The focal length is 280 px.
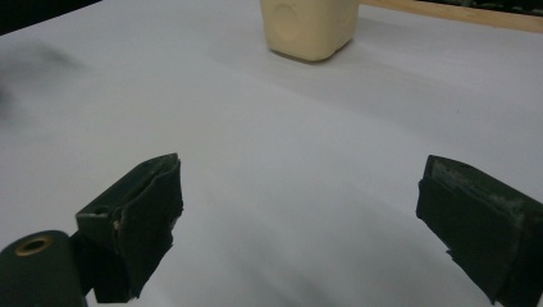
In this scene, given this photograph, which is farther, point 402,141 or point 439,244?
point 402,141

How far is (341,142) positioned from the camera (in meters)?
0.208

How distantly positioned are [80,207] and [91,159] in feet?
0.156

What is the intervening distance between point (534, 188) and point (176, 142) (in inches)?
9.63

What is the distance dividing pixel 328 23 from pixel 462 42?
0.491ft

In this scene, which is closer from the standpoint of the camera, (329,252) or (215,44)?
(329,252)

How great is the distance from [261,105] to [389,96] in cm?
11.1

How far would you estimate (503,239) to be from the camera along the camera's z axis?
0.062m

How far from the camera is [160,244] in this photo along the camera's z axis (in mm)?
75

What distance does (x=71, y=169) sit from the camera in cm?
21.9

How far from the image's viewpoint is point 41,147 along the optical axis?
241mm

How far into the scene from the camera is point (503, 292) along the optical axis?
0.063 metres

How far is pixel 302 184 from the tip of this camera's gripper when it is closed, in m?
0.076

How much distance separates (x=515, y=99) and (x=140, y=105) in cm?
32.5

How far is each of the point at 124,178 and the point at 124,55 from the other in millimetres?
337

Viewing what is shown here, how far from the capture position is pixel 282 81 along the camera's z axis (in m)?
0.272

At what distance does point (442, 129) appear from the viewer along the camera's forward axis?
20.6 cm

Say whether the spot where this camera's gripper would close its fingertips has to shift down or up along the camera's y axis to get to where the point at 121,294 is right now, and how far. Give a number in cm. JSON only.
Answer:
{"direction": "down", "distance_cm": 2.6}

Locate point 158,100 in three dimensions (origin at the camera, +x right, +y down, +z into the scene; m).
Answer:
(-0.111, -0.052, 0.273)

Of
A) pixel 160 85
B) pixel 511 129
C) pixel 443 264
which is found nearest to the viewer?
pixel 443 264

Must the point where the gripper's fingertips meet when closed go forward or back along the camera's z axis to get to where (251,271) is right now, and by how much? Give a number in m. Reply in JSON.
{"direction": "forward", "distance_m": 0.038}

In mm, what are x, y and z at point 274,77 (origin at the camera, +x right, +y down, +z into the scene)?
(4, -76, 278)

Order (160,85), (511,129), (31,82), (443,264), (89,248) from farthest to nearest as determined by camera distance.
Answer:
(31,82)
(160,85)
(511,129)
(443,264)
(89,248)

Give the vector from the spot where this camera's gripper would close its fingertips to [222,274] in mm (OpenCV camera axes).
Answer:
(-35, 59, 38)

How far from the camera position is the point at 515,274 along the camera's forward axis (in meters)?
0.060

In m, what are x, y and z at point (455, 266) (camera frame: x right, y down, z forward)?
(0.094, 0.058, 0.140)

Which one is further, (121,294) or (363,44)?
(363,44)
